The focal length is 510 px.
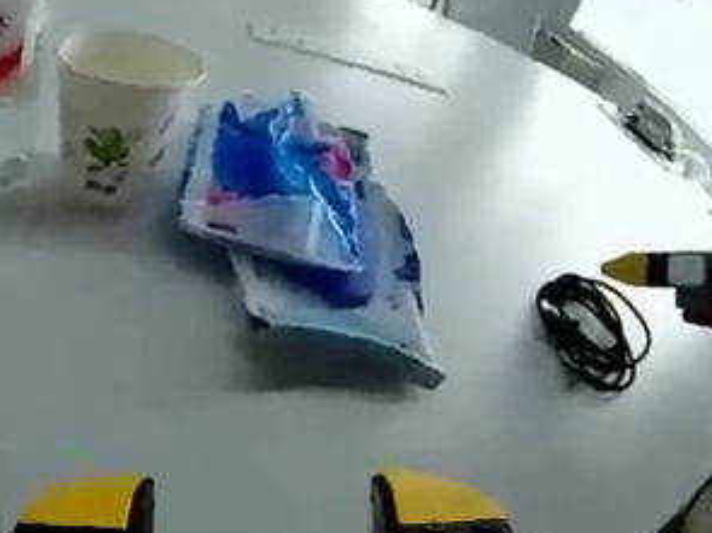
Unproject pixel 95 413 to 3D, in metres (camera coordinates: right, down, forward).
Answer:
(-0.098, 0.058, 0.172)

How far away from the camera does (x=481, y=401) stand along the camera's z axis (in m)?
0.278

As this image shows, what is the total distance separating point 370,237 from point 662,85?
2824 mm

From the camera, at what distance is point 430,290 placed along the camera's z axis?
329 mm

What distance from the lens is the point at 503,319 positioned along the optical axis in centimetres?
34.6

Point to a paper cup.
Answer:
(124, 112)

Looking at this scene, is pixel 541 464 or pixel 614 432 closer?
pixel 541 464

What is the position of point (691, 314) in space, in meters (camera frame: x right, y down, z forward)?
(0.256, 0.036, 0.323)

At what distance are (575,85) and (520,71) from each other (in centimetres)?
55.2

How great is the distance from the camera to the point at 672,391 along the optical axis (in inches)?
15.77

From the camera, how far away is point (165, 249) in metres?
0.249

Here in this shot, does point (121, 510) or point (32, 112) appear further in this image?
point (32, 112)

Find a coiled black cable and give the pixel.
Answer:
(592,329)

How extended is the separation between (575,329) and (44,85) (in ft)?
1.390

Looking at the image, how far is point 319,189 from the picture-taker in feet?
1.070

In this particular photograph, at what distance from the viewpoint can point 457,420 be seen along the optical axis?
26.0cm

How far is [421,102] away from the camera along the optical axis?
0.593m

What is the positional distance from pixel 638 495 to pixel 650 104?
1.725m

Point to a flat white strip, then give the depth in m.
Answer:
[346, 56], 0.600 m

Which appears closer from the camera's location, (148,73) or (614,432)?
(148,73)
